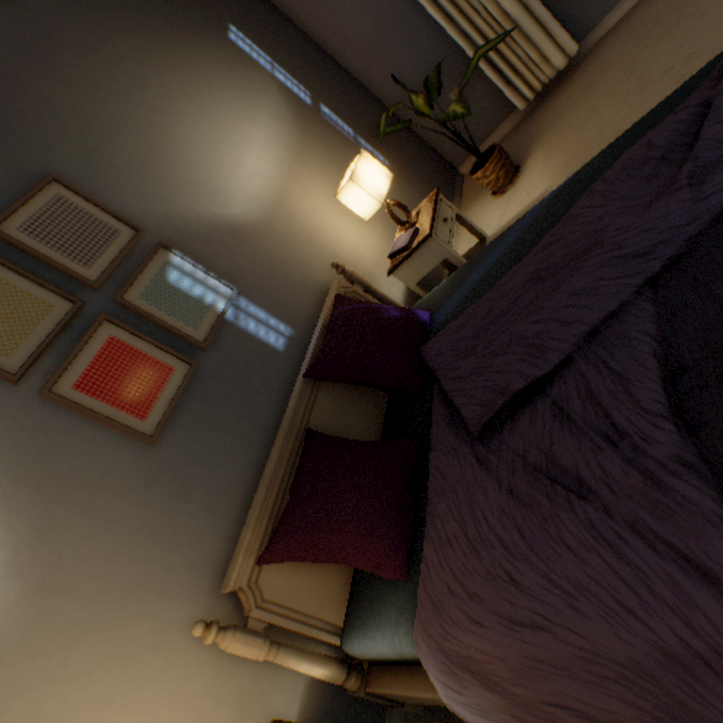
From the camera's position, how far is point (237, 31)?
9.63 ft

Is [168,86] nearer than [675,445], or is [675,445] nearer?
[675,445]

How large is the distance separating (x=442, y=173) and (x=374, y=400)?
246cm

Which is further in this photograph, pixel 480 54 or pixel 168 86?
pixel 480 54

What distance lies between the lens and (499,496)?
1.10 meters

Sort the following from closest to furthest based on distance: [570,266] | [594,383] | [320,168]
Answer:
[594,383]
[570,266]
[320,168]

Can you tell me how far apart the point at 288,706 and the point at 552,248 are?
63.9 inches

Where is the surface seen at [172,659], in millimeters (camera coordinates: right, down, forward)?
(-521, 826, 1267)

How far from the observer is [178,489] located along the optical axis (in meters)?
1.49

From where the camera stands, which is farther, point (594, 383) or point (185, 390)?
point (185, 390)

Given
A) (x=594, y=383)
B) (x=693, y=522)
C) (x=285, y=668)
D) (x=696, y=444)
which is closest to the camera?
(x=693, y=522)

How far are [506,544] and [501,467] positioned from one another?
0.66ft

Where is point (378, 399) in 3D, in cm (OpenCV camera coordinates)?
(8, 17, 207)

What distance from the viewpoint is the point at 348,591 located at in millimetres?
1562

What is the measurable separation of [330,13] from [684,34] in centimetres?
222

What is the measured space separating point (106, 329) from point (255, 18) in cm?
263

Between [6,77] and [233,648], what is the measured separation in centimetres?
218

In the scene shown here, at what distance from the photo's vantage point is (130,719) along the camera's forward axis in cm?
116

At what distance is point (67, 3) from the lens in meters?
2.20

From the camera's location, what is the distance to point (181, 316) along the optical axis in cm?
177

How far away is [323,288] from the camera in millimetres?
2320

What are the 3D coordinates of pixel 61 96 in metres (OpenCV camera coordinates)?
(-1.20, -1.06, 1.94)

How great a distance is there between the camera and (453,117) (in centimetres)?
258
